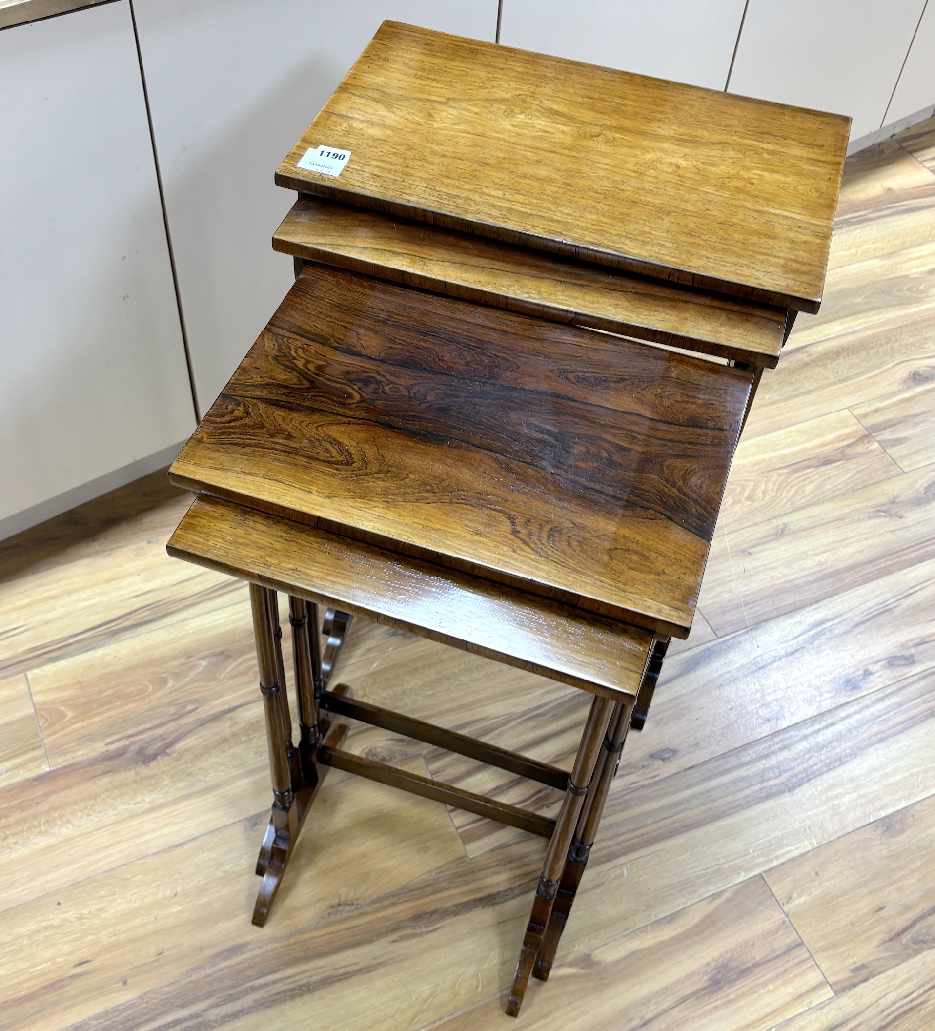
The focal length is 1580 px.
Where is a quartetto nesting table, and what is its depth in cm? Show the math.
Pixel: (501, 398)
Edges: (263, 917), (617, 73)
Apparent size = √((617 - 263)² + (917 - 73)²) = 915 px
Real size ≈ 80.1 cm
Depth = focal length · real size / apparent size = 1580 · 80.1 / 915 = 138.3 cm
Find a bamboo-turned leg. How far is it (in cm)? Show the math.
Pixel: (275, 751)
Edges: (263, 924), (266, 590)
Apparent size = √((266 - 263)² + (924 - 590)²) = 334 px
Real size ≈ 33.0 cm
Depth = focal length · real size / apparent size = 1580 · 33.0 / 334 = 156.1 cm
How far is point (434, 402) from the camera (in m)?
1.344
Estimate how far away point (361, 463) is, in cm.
129.9
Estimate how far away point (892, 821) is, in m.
1.743
